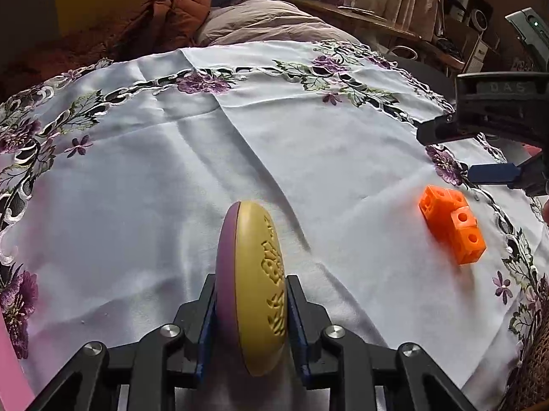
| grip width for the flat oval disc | 28mm |
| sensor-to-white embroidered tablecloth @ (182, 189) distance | 168mm |
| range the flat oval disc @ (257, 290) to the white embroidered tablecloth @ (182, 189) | 102mm |
